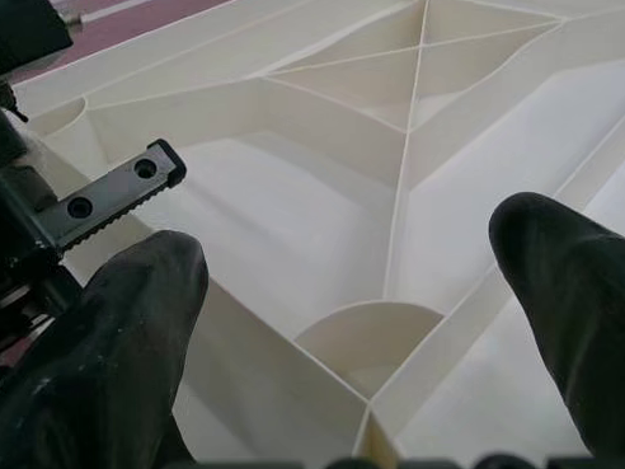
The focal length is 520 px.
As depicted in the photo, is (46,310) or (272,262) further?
(272,262)

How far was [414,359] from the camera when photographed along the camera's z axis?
11.9cm

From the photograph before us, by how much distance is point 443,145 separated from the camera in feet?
0.727

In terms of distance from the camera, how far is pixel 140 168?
0.407 ft

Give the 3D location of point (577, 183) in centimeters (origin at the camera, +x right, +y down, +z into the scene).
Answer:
(9.2, -1.8, 17.6)

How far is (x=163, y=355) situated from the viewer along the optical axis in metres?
0.077

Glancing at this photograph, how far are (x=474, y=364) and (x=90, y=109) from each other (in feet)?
0.632

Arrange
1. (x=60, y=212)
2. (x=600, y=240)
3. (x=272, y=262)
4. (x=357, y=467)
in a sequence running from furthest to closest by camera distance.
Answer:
(x=272, y=262) > (x=60, y=212) > (x=600, y=240) > (x=357, y=467)

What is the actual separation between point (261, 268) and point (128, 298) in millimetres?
119

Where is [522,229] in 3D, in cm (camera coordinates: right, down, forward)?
(3.9, -0.1, 9.4)

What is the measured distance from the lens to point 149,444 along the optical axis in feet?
0.238

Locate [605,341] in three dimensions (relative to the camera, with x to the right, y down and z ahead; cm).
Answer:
(3.8, 1.4, 6.7)

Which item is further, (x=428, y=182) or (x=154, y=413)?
(x=428, y=182)

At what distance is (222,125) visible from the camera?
26.1 cm

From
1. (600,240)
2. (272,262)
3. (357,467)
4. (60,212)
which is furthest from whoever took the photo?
(272,262)

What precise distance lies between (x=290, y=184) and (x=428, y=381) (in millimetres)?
120

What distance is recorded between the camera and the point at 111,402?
63 mm

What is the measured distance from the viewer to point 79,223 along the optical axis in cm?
11.6

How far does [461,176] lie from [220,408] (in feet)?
0.450

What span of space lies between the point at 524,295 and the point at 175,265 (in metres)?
0.062

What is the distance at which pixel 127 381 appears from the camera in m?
0.066

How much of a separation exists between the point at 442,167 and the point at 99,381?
188mm

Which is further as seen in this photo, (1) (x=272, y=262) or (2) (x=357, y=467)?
(1) (x=272, y=262)
